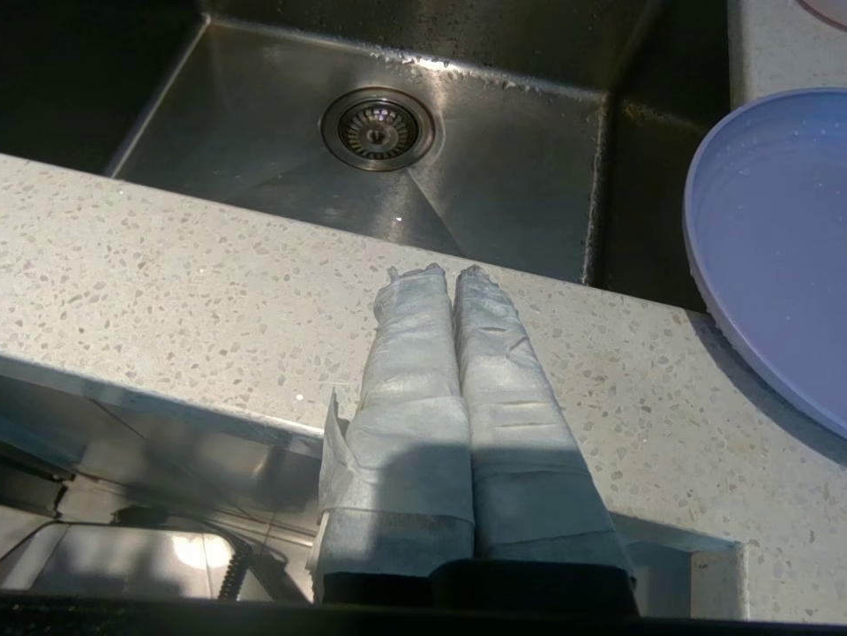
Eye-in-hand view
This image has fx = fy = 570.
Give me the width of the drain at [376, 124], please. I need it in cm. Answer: Around 12.4 centimeters, I'd say.
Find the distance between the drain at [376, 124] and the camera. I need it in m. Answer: Maybe 0.635 meters.
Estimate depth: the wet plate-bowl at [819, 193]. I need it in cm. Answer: About 28.1 centimeters.
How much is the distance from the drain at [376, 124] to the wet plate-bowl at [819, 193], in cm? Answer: They're about 44.9 centimeters apart.
